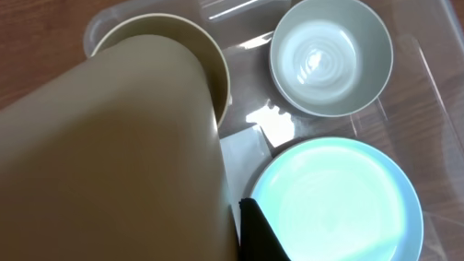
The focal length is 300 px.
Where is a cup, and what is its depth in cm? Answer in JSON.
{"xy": [331, 43], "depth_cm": 33.4}
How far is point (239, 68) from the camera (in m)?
0.360
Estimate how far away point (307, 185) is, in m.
0.334
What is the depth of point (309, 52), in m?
0.336
